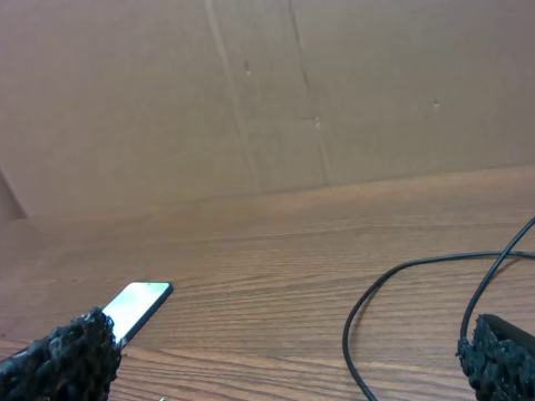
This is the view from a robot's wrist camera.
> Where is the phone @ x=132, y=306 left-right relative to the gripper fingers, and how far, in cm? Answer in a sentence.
The left-right offset of the phone @ x=132, y=306 with respect to the end effector is 20.8 centimetres to the left.
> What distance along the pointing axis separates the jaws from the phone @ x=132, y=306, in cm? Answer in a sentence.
The phone @ x=132, y=306 lies ahead of the gripper tips, along the gripper axis, by 27.7 centimetres.
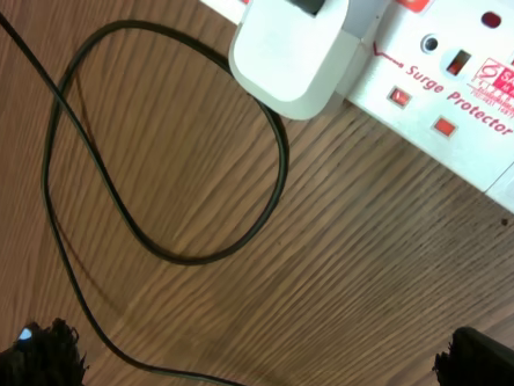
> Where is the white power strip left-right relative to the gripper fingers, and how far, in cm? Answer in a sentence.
The left-right offset of the white power strip with respect to the end effector is 8.7 centimetres to the right.
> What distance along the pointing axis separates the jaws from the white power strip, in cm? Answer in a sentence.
The white power strip lies ahead of the gripper tips, along the gripper axis, by 7.3 centimetres.
